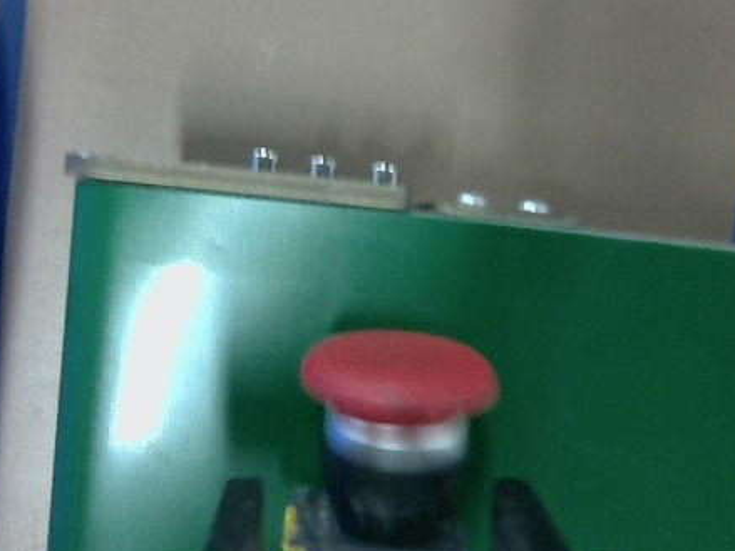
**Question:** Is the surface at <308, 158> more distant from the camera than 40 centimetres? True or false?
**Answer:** False

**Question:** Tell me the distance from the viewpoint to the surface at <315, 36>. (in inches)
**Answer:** The surface at <315, 36> sits about 9.5 inches away.

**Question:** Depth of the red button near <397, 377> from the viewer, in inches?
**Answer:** It's about 6.4 inches away.

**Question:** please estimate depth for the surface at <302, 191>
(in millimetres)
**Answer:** I'd say 176 millimetres.

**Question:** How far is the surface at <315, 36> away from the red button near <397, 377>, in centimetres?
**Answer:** About 12.7 centimetres.

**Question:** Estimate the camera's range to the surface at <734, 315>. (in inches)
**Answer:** Maybe 7.1 inches.

